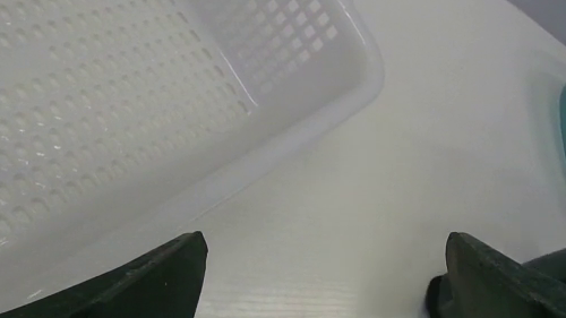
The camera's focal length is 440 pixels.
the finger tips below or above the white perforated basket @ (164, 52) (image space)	Below
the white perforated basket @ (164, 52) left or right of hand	Left
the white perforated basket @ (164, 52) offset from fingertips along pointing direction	190 mm
